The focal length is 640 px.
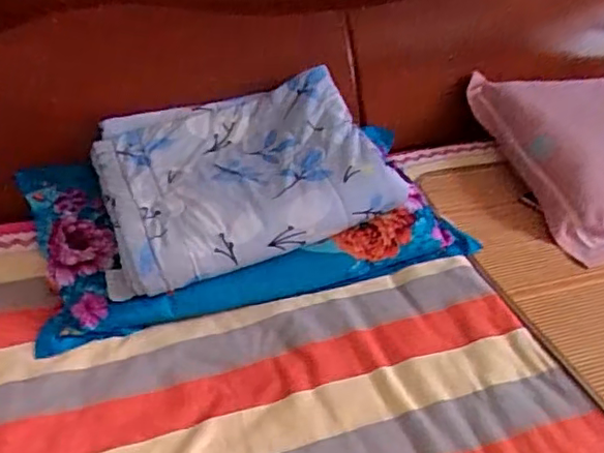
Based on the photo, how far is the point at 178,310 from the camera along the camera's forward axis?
0.99 m

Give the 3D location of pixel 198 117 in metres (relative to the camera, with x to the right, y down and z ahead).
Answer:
(-0.192, -0.201, 1.171)

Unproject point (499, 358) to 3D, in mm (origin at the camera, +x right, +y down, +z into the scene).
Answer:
(273, 183, 880)

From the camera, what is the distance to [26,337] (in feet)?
3.14

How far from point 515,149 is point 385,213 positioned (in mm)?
388

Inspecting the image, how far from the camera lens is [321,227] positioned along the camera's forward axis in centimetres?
102.6

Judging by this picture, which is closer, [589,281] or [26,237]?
[589,281]

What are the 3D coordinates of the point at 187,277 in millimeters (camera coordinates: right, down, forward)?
(-175, 78, 974)

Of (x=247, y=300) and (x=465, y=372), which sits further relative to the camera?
(x=247, y=300)

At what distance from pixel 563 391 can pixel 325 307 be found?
0.36m

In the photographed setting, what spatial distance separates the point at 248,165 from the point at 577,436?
0.65 metres

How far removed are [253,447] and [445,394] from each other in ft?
0.85

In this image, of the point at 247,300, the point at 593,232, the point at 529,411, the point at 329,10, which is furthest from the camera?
the point at 329,10

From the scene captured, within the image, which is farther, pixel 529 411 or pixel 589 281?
pixel 589 281

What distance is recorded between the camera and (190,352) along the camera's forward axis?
934 mm

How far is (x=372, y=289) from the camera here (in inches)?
40.52

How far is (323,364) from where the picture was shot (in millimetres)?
887

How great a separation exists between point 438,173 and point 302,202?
1.329ft

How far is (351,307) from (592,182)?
0.54 m

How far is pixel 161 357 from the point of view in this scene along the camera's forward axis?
0.93 m

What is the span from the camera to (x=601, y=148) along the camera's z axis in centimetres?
123.4

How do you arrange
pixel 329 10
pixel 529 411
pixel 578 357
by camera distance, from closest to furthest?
pixel 529 411, pixel 578 357, pixel 329 10

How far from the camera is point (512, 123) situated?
4.305 ft
